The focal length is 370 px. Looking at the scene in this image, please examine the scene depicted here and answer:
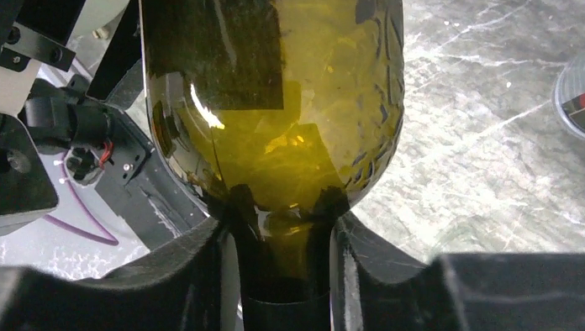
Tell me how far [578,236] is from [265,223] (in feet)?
1.252

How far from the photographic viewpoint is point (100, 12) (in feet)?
1.684

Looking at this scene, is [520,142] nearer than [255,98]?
No

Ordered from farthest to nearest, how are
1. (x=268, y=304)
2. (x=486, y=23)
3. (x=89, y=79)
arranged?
(x=89, y=79) → (x=486, y=23) → (x=268, y=304)

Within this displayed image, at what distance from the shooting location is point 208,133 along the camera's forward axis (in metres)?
0.093

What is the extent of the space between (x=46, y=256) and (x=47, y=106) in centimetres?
30.0

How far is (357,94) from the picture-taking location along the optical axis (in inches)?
3.48

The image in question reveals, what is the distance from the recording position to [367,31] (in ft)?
0.285

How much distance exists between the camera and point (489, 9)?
37.4 cm

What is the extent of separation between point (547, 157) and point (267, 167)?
37.3 centimetres

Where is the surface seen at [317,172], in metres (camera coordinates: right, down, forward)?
(0.006, 0.002, 0.092)

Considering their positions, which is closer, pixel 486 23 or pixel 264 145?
pixel 264 145

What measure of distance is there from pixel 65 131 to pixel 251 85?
1.555 ft

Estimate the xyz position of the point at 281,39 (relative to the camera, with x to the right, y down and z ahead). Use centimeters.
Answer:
(-0.2, -2.9, 8.3)

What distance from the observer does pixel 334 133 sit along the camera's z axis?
0.089 meters

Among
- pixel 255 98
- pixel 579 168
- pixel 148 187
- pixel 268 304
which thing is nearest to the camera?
pixel 255 98

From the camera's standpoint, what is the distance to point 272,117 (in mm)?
87

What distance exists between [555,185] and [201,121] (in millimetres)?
389

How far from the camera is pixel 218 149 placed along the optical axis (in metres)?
0.093

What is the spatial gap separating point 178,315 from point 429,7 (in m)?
0.424

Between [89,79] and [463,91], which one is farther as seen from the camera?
[89,79]

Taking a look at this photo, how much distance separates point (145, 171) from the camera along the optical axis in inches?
21.32

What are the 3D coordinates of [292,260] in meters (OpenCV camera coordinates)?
(0.000, 0.028, 0.107)
